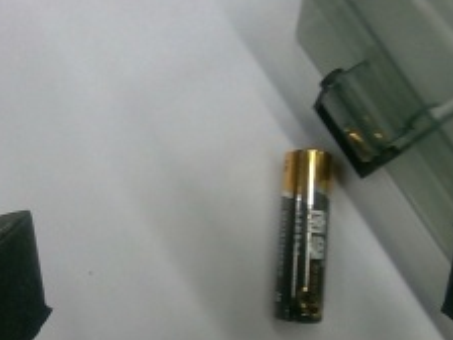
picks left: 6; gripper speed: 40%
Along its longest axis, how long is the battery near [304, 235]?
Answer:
2 inches
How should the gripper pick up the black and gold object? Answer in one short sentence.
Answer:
Grip it gently across its sides, without squeezing hard enough to dent it.
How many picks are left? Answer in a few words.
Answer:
6 picks
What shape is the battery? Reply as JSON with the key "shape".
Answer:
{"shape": "cylinder"}
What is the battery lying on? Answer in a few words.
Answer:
A plain white surface.
